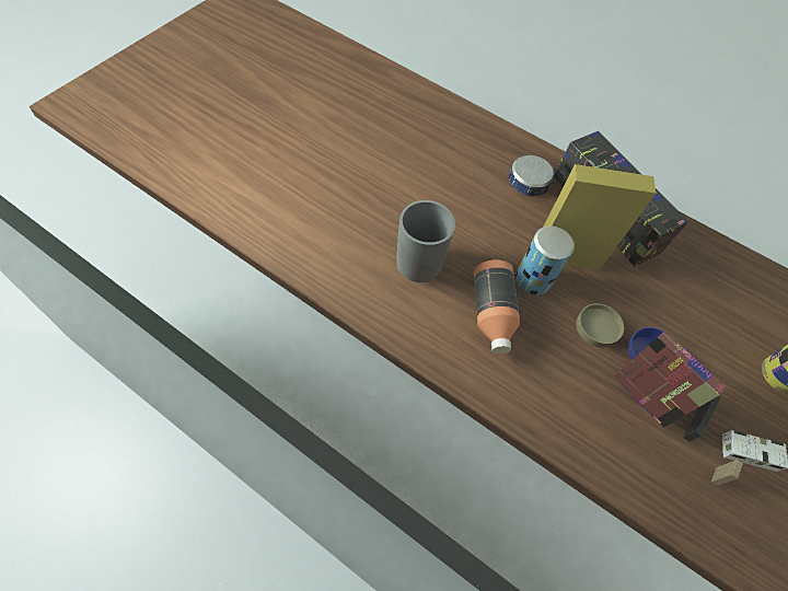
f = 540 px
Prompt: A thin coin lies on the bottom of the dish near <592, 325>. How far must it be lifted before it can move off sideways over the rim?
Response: 1.3 centimetres

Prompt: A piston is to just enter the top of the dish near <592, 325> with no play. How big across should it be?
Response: 7.3 centimetres

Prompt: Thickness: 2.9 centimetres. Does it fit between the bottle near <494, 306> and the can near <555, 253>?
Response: No

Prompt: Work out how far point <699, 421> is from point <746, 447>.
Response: 7.8 centimetres

